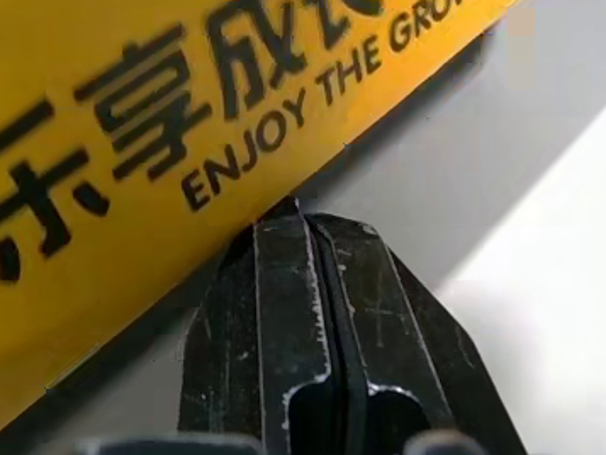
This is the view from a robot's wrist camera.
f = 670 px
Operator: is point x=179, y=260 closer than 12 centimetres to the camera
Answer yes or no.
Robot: yes
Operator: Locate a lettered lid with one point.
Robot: x=145, y=97
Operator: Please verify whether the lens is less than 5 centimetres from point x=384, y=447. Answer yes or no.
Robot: no
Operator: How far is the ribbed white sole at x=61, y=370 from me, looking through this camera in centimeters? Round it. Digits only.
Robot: ribbed white sole not found
